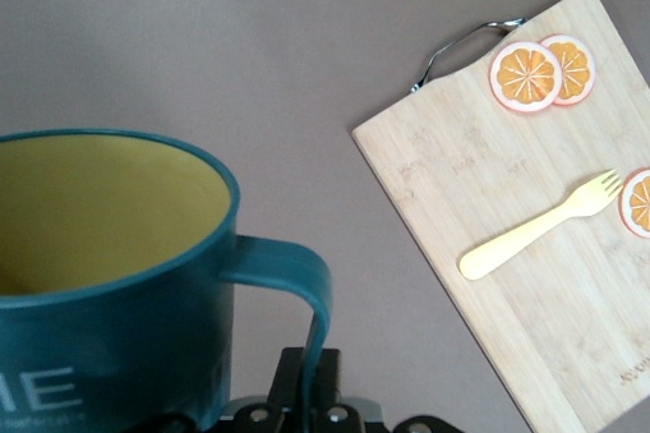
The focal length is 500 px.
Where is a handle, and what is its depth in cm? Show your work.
Pixel: (488, 256)
Opposite edges: (462, 272), (561, 207)
Apparent size = sqrt((561 - 462)^2 + (272 - 207)^2) = 118 px
Actual size: about 9.9 cm
Distance from the camera = focal length * actual size / apparent size = 500 * 9.9 / 118 = 41.9 cm
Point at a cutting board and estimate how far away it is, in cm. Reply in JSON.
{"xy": [599, 312], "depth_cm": 42.0}
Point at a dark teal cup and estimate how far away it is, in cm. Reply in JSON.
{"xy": [88, 256], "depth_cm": 16.1}
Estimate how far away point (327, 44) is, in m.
0.40
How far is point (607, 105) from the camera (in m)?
0.41
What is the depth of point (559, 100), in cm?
40.6
